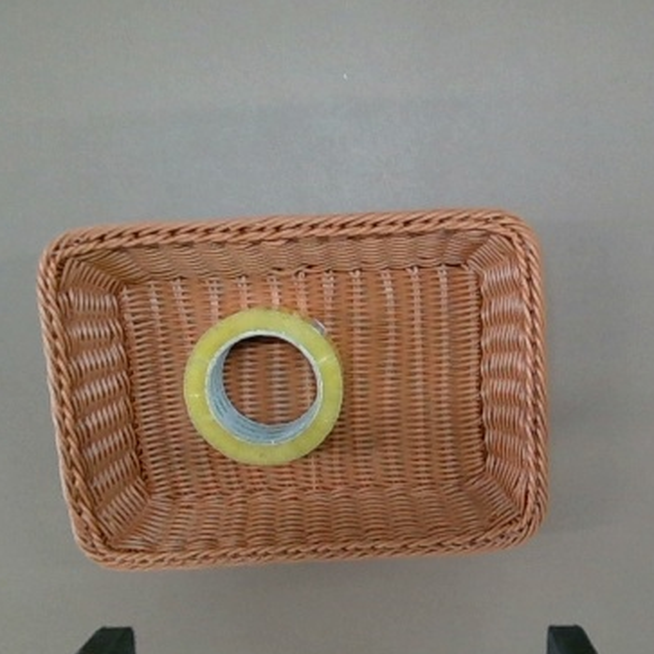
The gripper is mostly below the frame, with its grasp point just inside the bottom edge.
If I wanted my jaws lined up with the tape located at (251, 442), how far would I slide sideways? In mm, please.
87 millimetres left.
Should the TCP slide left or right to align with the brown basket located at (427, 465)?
Should be right.
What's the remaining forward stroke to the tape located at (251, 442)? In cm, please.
Estimated 33.4 centimetres.
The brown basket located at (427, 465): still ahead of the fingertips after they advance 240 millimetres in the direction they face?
Yes
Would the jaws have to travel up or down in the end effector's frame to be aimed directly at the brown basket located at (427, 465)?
Move the gripper down.
